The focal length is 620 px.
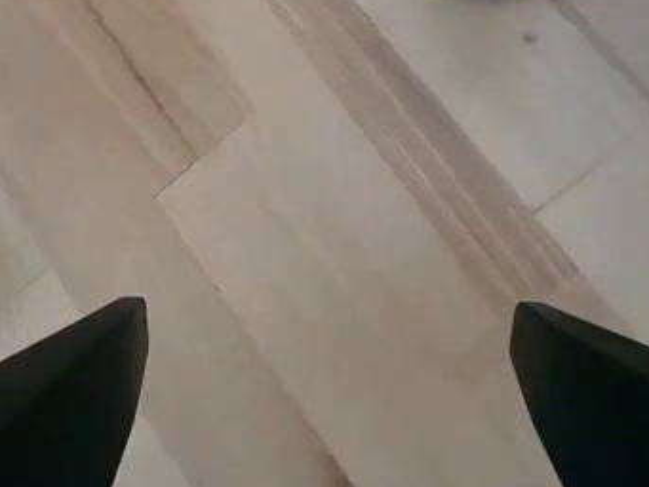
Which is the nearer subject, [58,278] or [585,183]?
[585,183]

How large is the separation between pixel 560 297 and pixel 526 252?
0.016 m

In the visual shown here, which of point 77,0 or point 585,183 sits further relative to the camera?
point 77,0

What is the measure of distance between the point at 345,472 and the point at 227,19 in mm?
153

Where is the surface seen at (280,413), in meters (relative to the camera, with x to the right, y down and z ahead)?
(-0.015, 0.055, 0.201)

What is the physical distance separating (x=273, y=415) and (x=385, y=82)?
0.113m

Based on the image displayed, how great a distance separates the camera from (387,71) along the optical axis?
0.196 m

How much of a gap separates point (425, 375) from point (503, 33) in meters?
0.107

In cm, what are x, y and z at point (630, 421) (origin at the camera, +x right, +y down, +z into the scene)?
(3.8, 2.2, 8.1)

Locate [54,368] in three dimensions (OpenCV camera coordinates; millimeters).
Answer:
(-33, 15, 73)

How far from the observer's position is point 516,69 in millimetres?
190

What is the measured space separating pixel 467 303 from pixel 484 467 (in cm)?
4.8

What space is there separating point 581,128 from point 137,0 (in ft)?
0.502

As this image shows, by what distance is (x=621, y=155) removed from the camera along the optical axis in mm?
185

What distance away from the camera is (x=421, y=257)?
0.636 feet

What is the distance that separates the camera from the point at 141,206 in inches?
8.27

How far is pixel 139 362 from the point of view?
0.325 ft

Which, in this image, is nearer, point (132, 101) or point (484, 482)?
point (484, 482)

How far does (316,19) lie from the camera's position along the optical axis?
0.657ft

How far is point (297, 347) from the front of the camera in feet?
0.657

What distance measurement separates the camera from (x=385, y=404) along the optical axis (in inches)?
7.69
